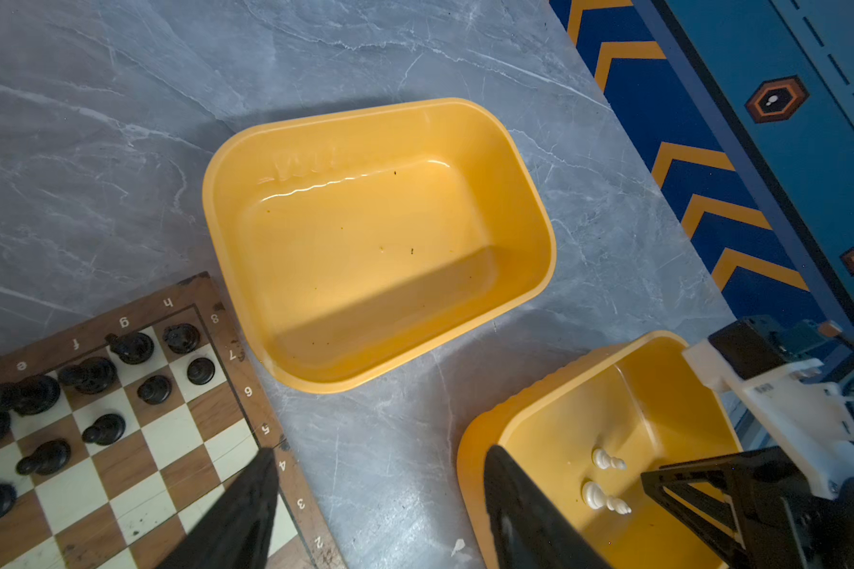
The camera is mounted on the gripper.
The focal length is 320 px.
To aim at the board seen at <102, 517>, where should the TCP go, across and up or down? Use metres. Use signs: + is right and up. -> -0.153, -0.101
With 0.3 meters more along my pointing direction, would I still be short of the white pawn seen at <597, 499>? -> no
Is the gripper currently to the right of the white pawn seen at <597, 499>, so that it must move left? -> no
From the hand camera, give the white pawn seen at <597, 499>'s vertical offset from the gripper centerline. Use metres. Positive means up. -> -0.195
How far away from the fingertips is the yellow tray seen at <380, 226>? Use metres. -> 0.215
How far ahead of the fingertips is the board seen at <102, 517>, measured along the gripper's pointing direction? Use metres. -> 0.044
